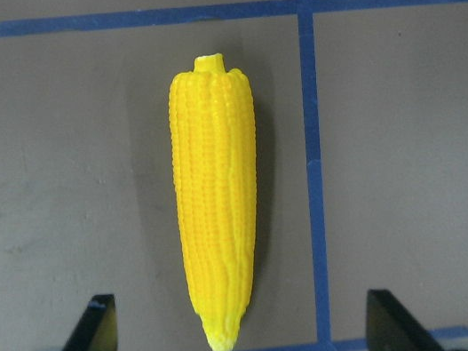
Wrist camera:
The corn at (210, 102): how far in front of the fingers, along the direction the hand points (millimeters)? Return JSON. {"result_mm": 73}
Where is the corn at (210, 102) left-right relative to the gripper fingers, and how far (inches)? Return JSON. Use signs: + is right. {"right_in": -0.4}
